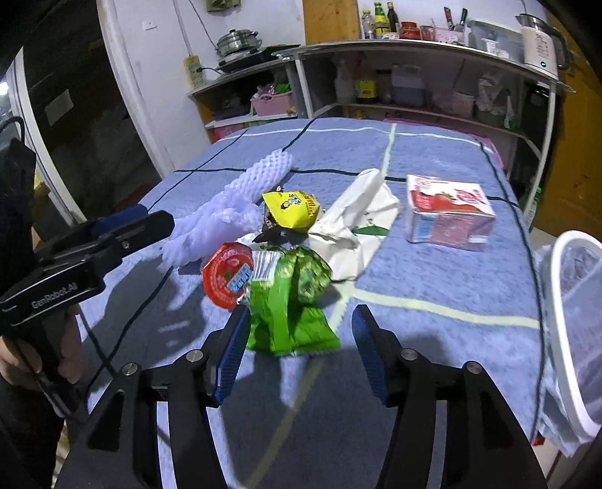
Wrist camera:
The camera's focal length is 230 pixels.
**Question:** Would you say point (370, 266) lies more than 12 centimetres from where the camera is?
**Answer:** Yes.

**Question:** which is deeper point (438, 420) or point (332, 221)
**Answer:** Of point (438, 420) and point (332, 221), the one farther from the camera is point (332, 221).

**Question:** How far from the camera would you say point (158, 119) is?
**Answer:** The camera's distance to point (158, 119) comes out to 95.3 centimetres.

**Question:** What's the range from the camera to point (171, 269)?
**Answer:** From where the picture was taken, point (171, 269) is about 21.1 centimetres away.

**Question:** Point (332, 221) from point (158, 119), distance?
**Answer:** A string stretched from point (332, 221) to point (158, 119) would measure 135.2 centimetres.

